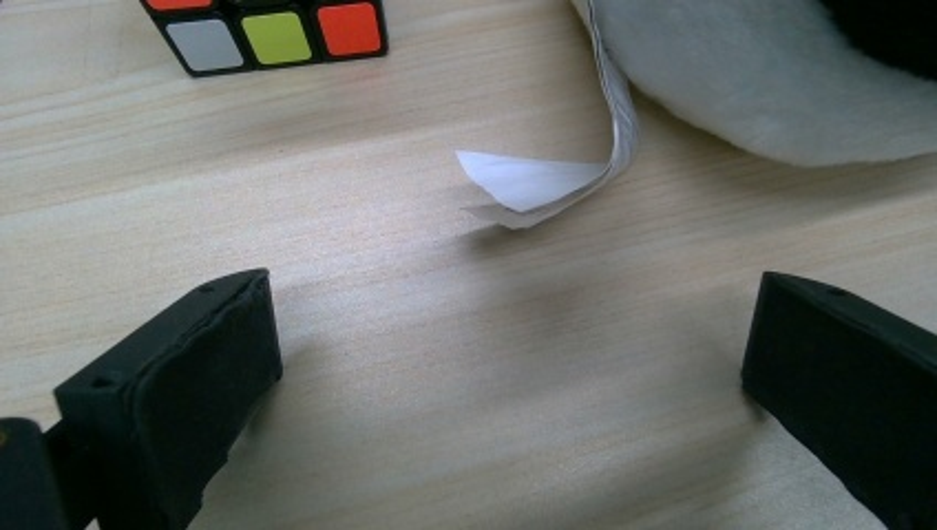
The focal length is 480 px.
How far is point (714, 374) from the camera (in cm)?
9.7
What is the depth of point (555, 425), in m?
0.093
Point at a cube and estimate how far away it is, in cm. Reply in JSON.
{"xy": [275, 34], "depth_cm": 12.3}
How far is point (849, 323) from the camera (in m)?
0.067
